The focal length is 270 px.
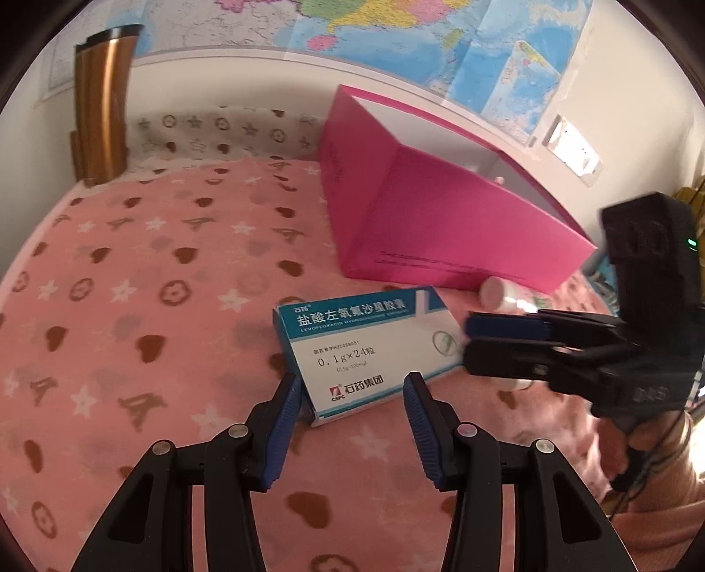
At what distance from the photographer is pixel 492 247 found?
0.20 meters

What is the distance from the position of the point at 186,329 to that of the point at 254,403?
0.06m

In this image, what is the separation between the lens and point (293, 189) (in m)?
0.26

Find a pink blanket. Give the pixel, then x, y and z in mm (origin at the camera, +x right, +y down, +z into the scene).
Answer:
[154, 273], at (-135, -24, 147)

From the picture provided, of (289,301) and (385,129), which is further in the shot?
(289,301)

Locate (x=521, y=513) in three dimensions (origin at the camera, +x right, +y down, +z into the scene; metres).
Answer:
(0.047, 0.058, 0.049)

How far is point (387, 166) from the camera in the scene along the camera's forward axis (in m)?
0.14

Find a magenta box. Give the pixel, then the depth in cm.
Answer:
[440, 229], 17.5 cm

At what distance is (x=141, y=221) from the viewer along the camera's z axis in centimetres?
16.9

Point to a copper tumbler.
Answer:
(103,110)

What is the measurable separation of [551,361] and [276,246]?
0.19 meters

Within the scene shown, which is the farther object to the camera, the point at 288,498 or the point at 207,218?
the point at 207,218

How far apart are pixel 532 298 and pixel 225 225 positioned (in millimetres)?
293

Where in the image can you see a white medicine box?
(365, 352)

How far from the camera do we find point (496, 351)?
11.2cm

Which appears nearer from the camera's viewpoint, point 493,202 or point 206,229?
point 493,202

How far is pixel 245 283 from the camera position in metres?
0.17

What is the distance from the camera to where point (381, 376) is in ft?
0.44

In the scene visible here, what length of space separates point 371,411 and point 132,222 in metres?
0.24

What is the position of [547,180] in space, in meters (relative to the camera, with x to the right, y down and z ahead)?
(0.434, -0.289, 0.439)

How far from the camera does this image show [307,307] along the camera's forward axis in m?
0.14
